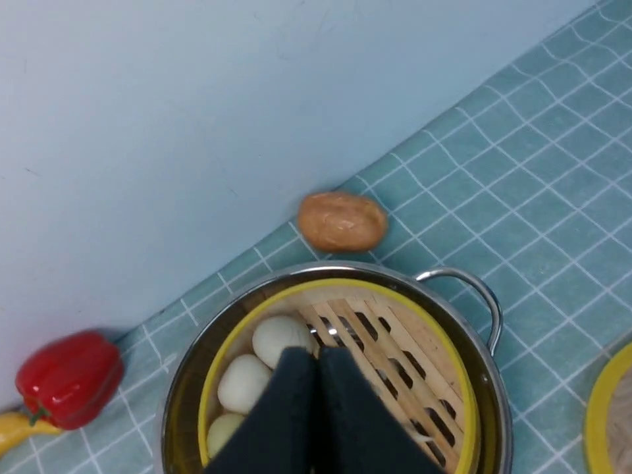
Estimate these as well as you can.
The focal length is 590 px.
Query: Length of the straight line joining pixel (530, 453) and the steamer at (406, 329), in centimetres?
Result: 13.2 cm
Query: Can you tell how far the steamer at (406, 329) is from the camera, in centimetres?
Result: 47.2 cm
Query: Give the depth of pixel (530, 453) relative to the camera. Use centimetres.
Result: 46.1 cm
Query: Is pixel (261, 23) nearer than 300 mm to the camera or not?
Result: no
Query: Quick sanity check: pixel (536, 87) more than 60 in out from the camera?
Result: no
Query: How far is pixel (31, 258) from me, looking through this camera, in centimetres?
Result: 43.3 cm
